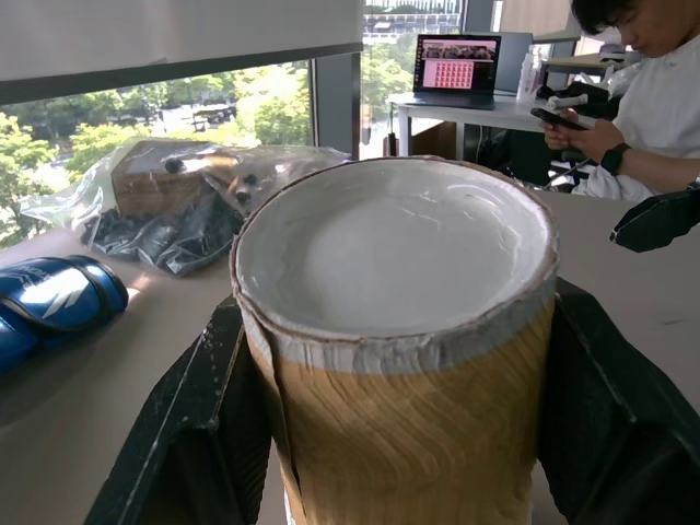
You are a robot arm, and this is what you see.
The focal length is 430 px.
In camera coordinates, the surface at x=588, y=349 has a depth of 6.3 cm.
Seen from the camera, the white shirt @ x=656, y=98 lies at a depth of 94.0 cm.
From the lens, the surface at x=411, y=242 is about 7.5 cm away.
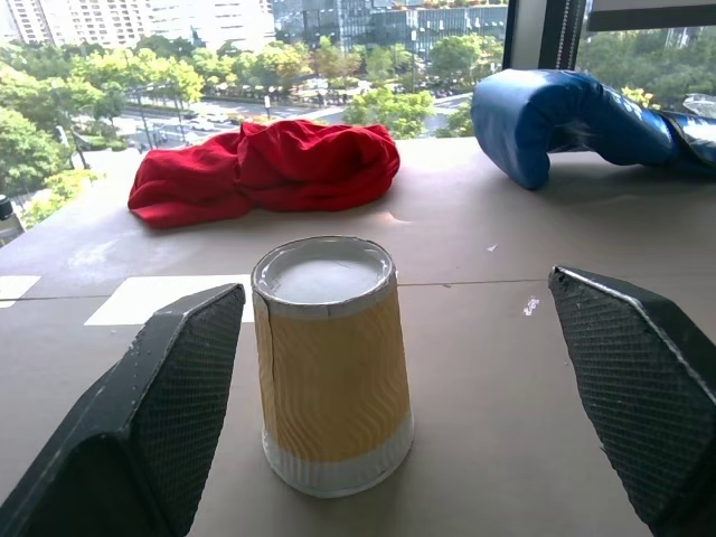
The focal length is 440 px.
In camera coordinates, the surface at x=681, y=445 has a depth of 6.1 cm.
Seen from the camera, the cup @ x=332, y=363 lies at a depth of 14.9 cm.
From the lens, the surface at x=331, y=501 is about 17.1 cm away.
